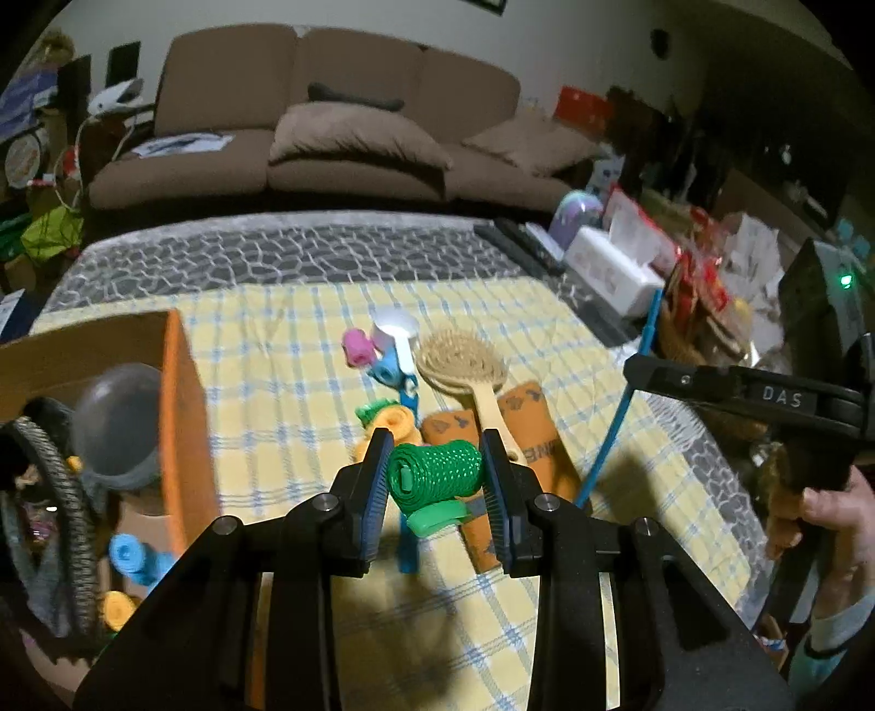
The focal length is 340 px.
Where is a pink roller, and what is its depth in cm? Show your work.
Location: (356, 350)
Opposite edges: (353, 327), (364, 367)
Span in pixels = √((364 - 353)² + (367 - 327)²) = 41 px
Actual span ≈ 3.8 cm
Distance from the camera = focal length · actual span / span in pixels = 340 · 3.8 / 41 = 31.5 cm
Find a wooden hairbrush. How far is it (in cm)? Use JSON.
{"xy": [465, 377], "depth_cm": 29.6}
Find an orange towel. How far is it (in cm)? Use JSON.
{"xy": [533, 431], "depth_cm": 25.0}
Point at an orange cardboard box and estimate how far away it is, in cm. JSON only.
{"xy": [182, 427], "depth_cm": 13.4}
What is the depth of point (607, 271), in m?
0.492
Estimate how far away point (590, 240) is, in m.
0.513
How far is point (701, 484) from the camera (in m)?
0.291
